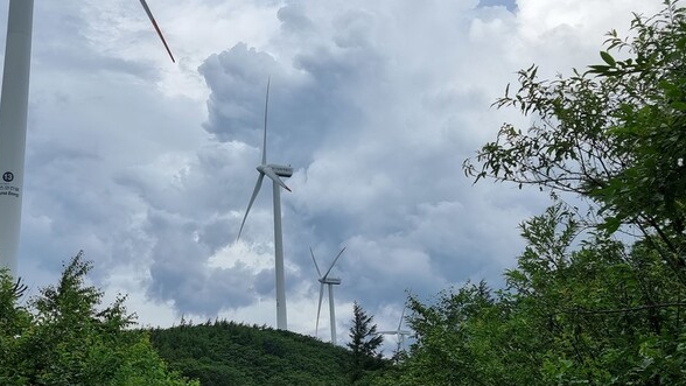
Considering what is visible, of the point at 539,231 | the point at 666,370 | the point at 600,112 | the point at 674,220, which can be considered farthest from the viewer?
the point at 539,231

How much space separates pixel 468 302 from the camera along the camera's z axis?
72.9 ft

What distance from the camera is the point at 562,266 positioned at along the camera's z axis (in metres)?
11.5

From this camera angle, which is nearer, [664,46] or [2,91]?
[664,46]

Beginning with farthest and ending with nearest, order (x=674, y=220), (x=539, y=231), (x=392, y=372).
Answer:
(x=392, y=372)
(x=539, y=231)
(x=674, y=220)

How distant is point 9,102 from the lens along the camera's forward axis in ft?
76.8

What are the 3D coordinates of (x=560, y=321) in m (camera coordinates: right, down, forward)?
(2.41, 1.43, 9.09)

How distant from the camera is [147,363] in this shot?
68.9 ft

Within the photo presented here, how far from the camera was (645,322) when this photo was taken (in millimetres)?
7481

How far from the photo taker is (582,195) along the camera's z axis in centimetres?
765

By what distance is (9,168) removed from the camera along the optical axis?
2317cm

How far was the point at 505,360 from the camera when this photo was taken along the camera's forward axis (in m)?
12.8

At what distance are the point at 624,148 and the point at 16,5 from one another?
22942 millimetres

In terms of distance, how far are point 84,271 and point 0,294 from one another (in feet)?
24.2

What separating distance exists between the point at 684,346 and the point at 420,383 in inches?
503

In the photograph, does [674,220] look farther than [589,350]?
No

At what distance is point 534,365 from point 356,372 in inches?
1223

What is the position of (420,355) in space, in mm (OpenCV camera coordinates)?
(1603, 3422, 16892)

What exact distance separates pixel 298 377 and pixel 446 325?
5710cm

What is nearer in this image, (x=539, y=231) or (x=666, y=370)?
(x=666, y=370)

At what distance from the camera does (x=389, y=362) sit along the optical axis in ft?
134

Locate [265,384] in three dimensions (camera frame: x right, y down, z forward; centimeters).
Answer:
(-759, 1840, 7531)

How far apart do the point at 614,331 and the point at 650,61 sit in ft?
11.8
